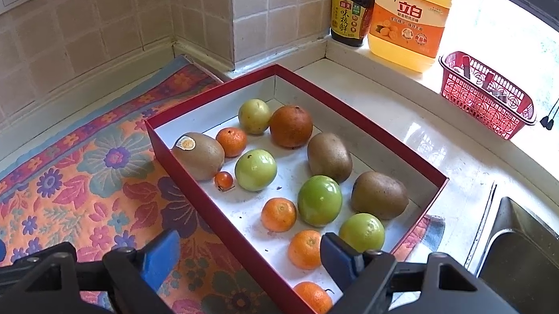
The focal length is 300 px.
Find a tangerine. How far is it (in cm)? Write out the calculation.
Pixel: (280, 212)
Endpoints: (260, 214), (296, 214)
Size in pixels = 296 − 260 = 36 px
Actual size ≈ 3.8 cm
Distance = focal length × actual size ÷ size in pixels = 300 × 3.8 ÷ 36 = 31.7 cm
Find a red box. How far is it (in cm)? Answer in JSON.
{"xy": [288, 86], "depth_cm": 44.4}
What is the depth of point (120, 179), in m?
0.376
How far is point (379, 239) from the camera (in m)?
0.268
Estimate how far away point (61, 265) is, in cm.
7.3
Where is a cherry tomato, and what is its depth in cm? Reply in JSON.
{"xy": [224, 181], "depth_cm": 35.3}
